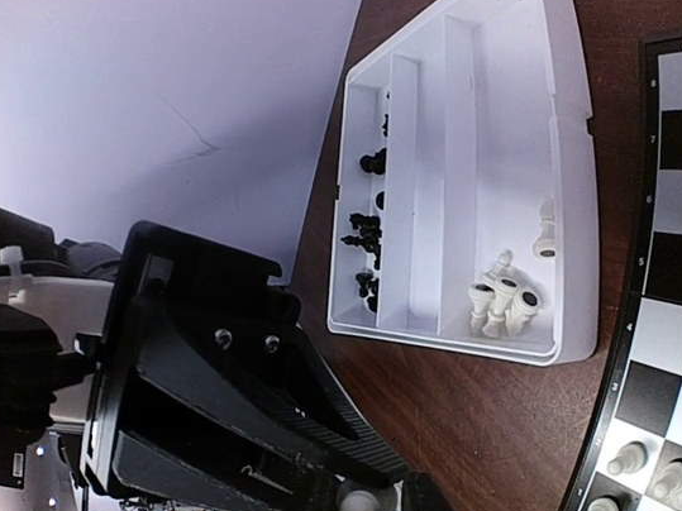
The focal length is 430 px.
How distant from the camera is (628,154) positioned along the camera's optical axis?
200mm

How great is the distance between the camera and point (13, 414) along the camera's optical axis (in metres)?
0.080

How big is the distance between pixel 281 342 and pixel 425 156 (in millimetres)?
275

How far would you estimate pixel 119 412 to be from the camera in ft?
0.367

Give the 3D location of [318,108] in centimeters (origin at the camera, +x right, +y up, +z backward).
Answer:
(-3.5, 22.1, -61.9)

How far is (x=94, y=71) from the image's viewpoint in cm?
48.6

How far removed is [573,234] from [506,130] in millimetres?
116

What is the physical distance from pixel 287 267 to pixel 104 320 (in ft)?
1.834

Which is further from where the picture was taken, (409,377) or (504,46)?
(409,377)

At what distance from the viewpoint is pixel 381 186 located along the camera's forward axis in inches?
16.91

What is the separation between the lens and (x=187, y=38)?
0.521 m

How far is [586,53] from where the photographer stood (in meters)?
0.227

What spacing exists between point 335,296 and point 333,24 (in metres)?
0.414

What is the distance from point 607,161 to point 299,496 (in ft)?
0.777

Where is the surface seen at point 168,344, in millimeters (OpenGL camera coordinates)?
(-47, -24, -108)

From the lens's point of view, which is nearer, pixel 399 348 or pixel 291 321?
pixel 291 321

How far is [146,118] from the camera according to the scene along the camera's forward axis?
1.762 ft

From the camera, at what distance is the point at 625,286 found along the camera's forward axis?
184mm

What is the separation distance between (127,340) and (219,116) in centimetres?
52.1

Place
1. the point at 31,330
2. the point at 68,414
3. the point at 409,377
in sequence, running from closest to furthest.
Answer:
the point at 31,330
the point at 68,414
the point at 409,377

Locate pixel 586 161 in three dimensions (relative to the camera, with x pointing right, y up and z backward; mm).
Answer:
(141, 55, -215)

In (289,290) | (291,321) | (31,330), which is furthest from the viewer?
(289,290)
